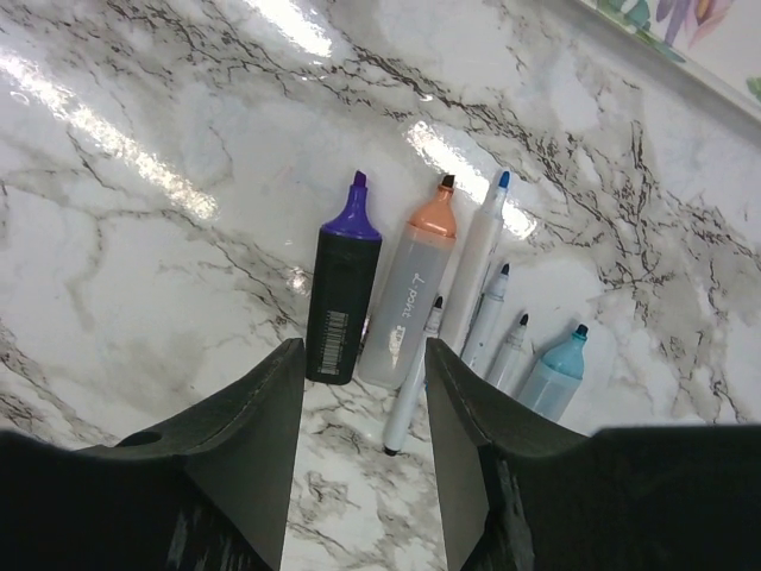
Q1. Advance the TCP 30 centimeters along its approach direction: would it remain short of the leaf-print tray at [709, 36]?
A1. Nope.

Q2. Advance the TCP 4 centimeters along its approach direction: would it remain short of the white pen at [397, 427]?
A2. Nope.

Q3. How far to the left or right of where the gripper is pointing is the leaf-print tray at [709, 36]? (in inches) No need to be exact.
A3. The lateral offset of the leaf-print tray at [709, 36] from the gripper fingertips is 6 inches to the right.

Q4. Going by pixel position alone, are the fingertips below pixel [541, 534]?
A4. Nope.

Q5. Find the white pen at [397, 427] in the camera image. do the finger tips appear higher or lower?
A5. In the camera image, the finger tips appear higher than the white pen at [397, 427].

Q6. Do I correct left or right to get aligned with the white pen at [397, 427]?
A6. To reach the white pen at [397, 427], the hand has to go right.

